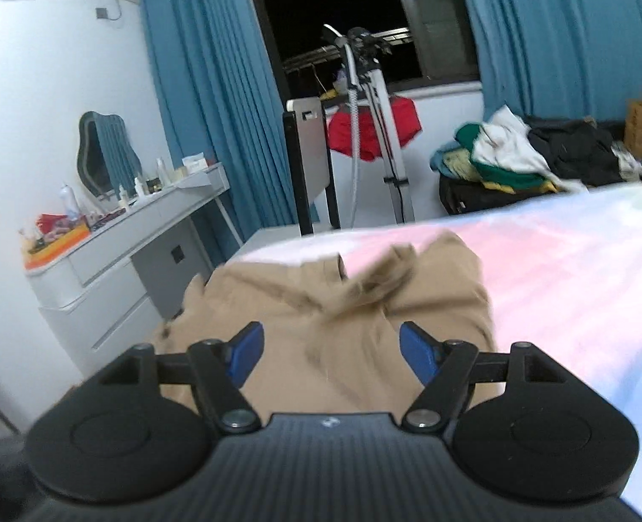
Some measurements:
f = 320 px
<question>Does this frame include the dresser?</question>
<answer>Yes.</answer>
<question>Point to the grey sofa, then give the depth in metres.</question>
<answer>I can't spot any grey sofa.</answer>
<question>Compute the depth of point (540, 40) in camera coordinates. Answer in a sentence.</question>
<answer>Relative to the camera, point (540, 40) sits at a depth of 0.97 m.</answer>
